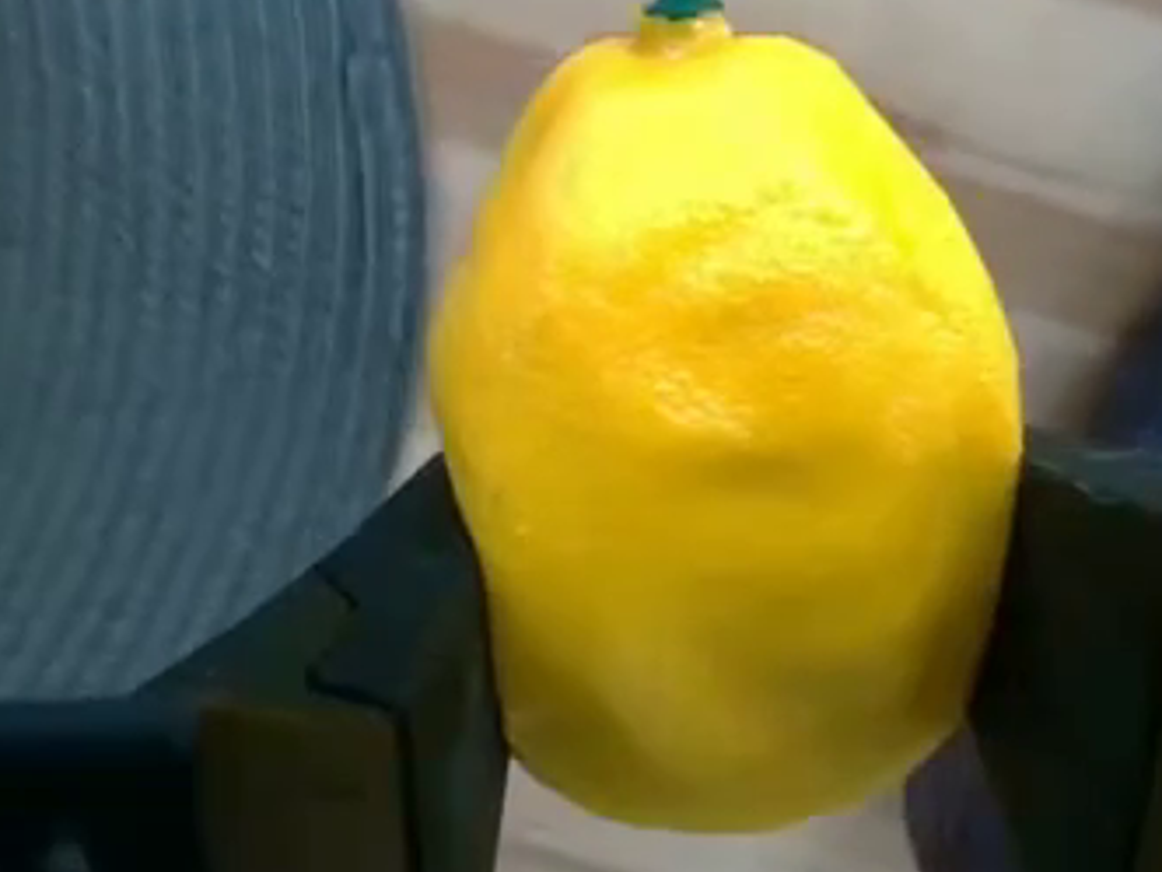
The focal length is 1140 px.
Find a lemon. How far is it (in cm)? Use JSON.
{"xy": [729, 428], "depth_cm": 7.4}
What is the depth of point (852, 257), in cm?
7.4
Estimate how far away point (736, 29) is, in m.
0.163
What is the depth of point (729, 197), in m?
0.074
